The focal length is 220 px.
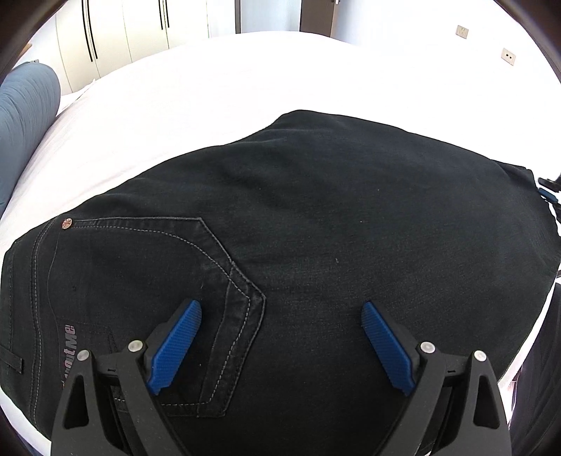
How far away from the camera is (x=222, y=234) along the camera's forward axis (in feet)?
0.450

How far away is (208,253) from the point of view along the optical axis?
13.3 cm

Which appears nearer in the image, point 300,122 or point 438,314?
point 438,314

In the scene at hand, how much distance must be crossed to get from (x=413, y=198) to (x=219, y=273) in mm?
152

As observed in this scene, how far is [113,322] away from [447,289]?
0.789ft

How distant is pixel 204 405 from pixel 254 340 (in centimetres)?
5.4

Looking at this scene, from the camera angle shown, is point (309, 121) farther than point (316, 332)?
Yes

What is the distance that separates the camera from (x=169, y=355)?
2.91 inches

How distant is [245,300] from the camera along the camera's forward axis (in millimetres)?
121

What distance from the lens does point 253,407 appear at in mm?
94

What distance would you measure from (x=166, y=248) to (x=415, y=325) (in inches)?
6.84

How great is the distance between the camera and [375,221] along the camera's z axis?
13.5 centimetres

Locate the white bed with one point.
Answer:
[210, 87]

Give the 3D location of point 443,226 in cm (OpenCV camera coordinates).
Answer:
(12.9, -1.2, 13.3)

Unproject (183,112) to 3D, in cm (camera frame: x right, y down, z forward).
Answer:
(-15.9, -21.6, 28.5)

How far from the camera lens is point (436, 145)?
0.171 metres

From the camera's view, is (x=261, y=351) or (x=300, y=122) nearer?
(x=261, y=351)

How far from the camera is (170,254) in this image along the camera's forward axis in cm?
13.2
